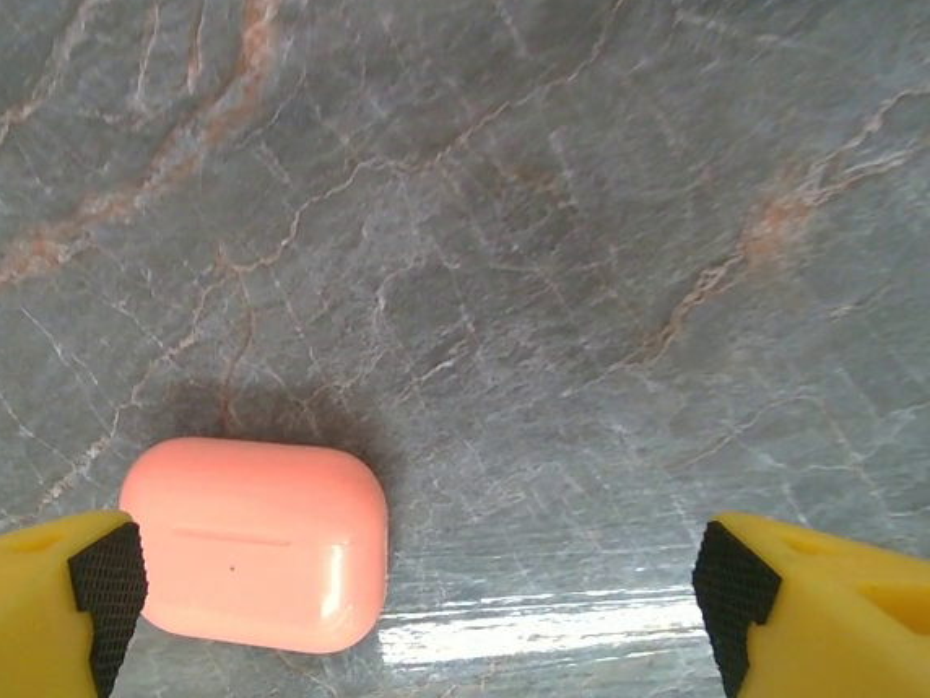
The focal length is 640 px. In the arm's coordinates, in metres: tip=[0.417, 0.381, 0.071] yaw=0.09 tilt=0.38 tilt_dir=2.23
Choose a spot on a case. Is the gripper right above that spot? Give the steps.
Case: at (254, 544)
Going straight down, the gripper lands at: (464, 432)
Offset right in the picture ≈ -0.040 m
Offset up in the picture ≈ -0.019 m
Picture right, in the arm's axes = (cos(yaw), sin(yaw)) = (cos(0.09), sin(0.09)) = (0.996, 0.090)
Picture up, in the arm's axes = (-sin(yaw), cos(yaw)) = (-0.090, 0.996)
Move = offset right × picture right + offset up × picture up = -0.040 × (0.996, 0.090) + (-0.019) × (-0.090, 0.996) = (-0.038, -0.023) m
Target = tip + move = (0.417, 0.381) + (-0.038, -0.023) = (0.379, 0.358) m
Distance to move = √((-0.038)² + (-0.023)²) = 0.044 m
Lined up (within 0.02 m)? 0.044 ≥ 0.02, so no
